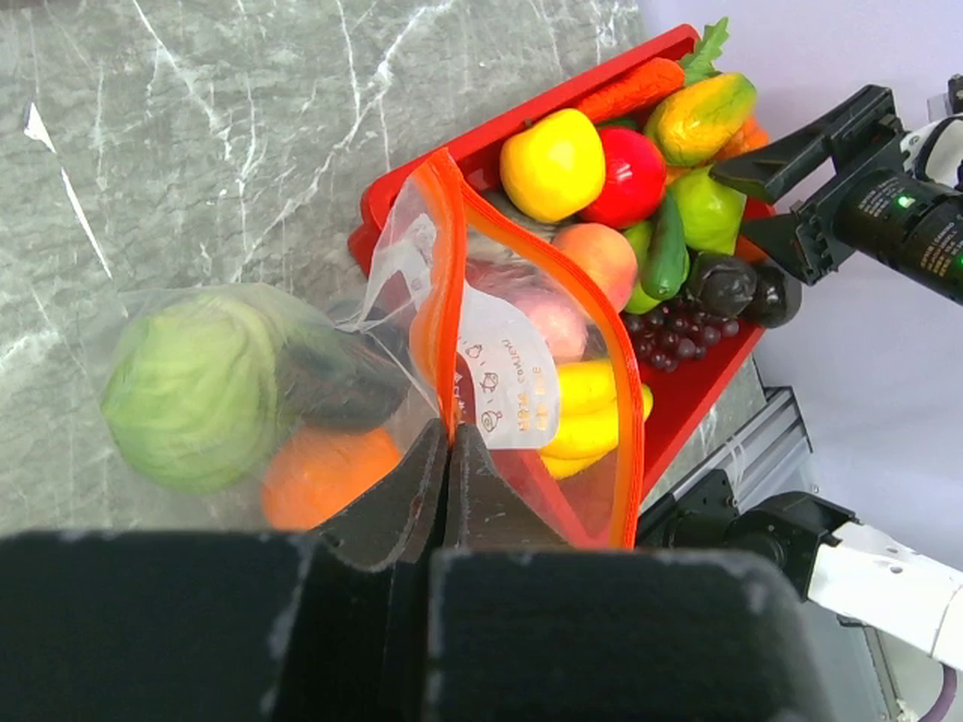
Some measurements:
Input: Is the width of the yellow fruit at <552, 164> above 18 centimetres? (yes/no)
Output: no
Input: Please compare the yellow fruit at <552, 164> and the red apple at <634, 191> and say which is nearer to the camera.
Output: the yellow fruit
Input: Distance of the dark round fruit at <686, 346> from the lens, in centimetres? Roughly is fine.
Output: 54 centimetres
